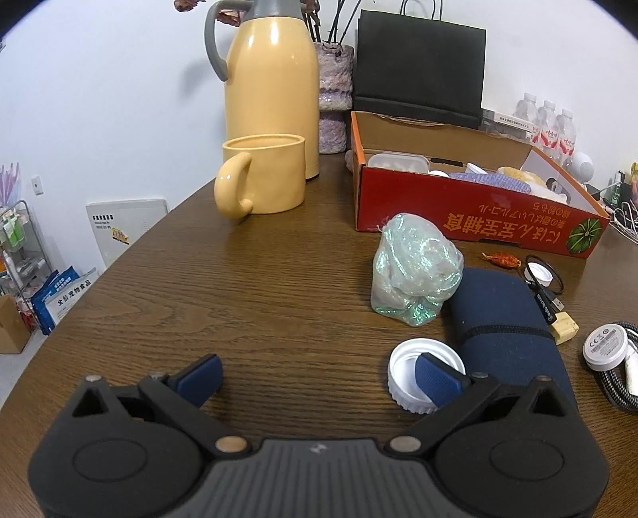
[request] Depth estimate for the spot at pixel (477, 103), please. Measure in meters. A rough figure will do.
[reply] 0.43
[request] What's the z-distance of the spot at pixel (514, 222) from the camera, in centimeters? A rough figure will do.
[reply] 25
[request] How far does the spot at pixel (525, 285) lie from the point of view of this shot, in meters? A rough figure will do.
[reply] 0.18
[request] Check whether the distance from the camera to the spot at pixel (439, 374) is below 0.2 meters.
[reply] Yes
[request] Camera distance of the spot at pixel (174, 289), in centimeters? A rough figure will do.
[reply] 21
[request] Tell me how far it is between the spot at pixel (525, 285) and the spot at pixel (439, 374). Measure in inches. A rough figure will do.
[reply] 5
